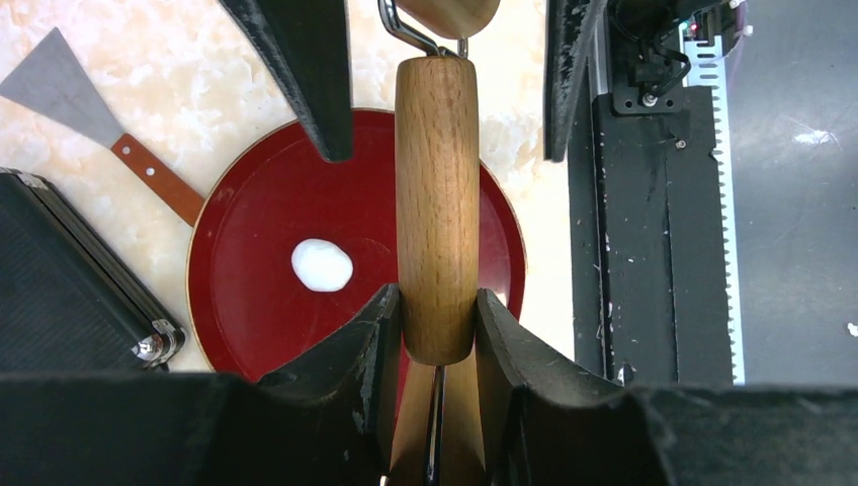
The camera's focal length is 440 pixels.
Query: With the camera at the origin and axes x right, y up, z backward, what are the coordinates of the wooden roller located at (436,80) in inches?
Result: (0.0, 1.7, -4.6)
